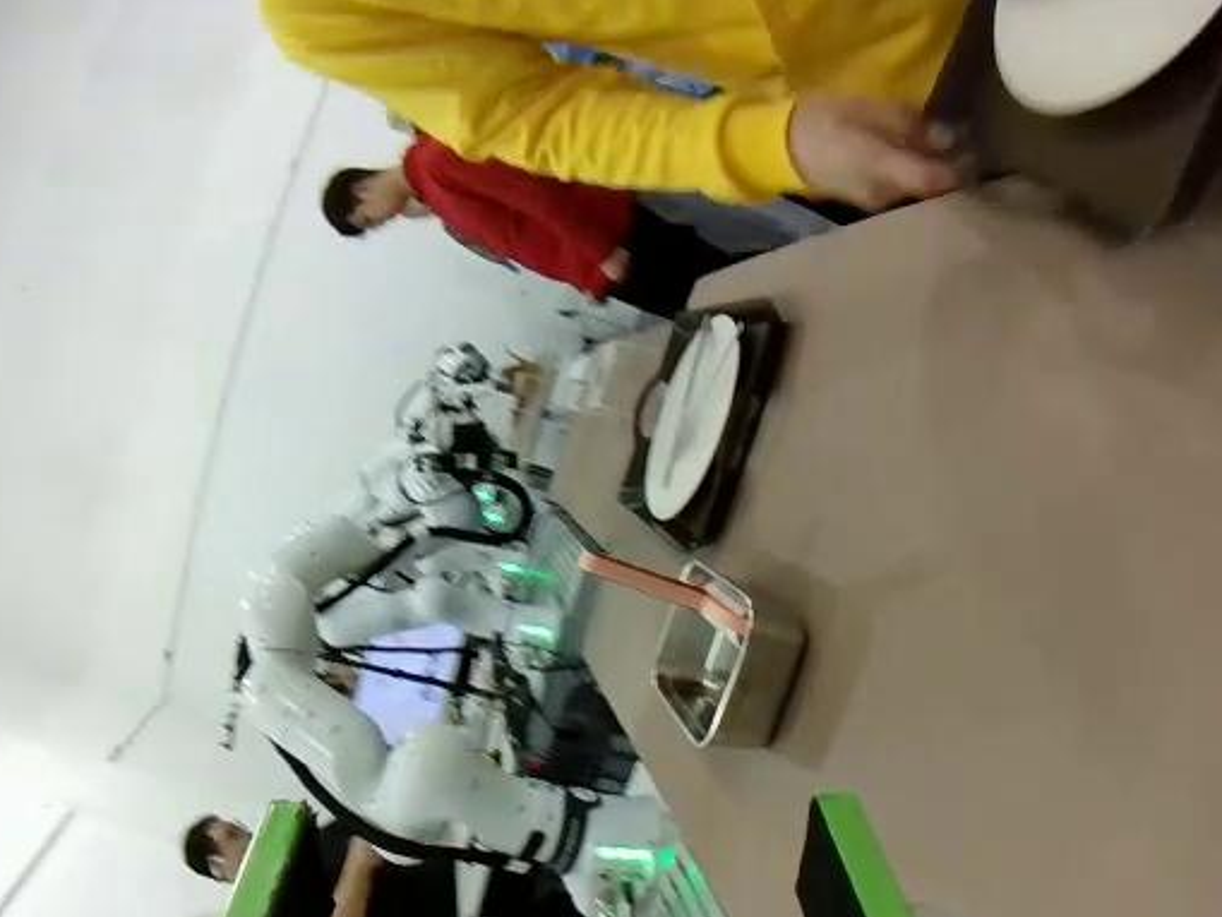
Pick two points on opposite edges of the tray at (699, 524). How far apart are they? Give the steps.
Real span ≈ 28.9 cm
Edge pixels: (658, 531), (737, 304)
Span in pixels = √((737 − 658)² + (531 − 304)²) = 240 px
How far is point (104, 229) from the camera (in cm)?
373.8
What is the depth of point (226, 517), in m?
4.45
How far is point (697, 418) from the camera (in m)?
1.02
